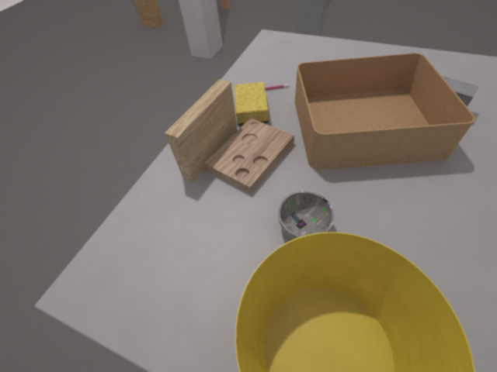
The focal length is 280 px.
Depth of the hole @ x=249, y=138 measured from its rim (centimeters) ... 0.4 cm
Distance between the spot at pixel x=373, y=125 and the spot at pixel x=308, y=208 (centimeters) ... 27.7 cm
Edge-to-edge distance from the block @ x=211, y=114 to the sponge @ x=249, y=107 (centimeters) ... 0.9 cm
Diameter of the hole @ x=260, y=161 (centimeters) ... 2.9 cm
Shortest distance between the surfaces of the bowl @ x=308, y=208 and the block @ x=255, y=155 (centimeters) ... 7.3 cm
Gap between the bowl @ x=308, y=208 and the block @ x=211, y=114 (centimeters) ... 18.8 cm
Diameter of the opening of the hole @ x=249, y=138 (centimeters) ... 3.4 cm
